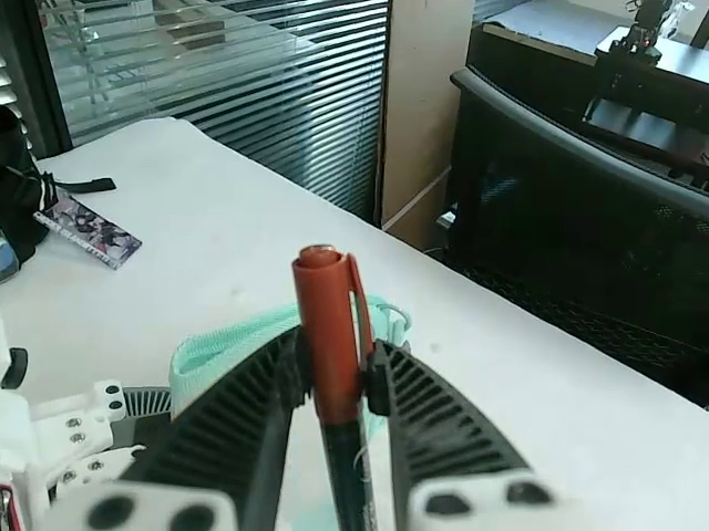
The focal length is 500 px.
Between the surface at 629,87 and the surface at 30,81, the object deeper in the scene is the surface at 629,87.
From the look of it, the surface at 286,52 is 103.2 centimeters from the camera.
The camera is separated from the surface at 458,364 by 50.6 centimeters.
The depth of the surface at 491,125 is 64.2 centimeters.
The real-world distance between the surface at 458,364 and the surface at 30,81 is approximately 65.9 centimeters.
The surface at 221,290 has a depth from the camera of 53.7 centimeters.
The vector from the surface at 672,79 to the surface at 629,87 has a length of 9.6 centimeters.
The distance from the camera to the surface at 672,79 is 119.9 centimeters.
